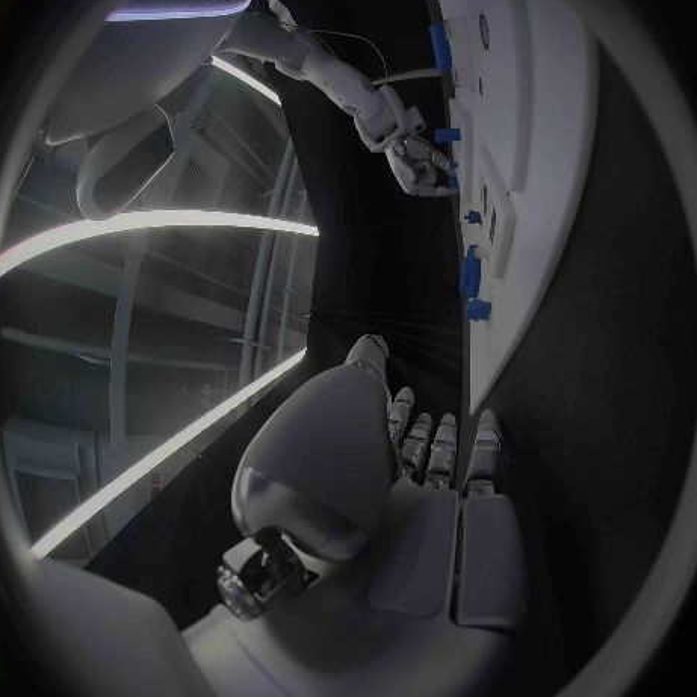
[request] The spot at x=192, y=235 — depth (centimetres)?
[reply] 146
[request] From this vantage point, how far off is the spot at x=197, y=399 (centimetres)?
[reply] 185
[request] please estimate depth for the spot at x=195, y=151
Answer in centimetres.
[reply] 124
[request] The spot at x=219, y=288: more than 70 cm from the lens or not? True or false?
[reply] true
